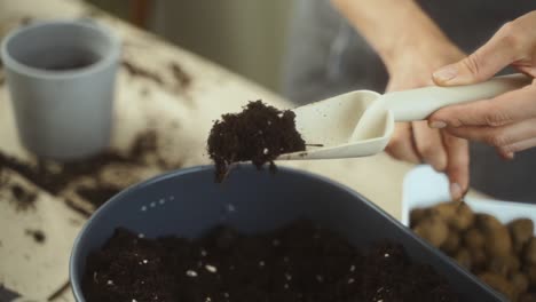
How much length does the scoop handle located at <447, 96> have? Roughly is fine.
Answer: At its longest, the scoop handle located at <447, 96> measures roughly 4 inches.
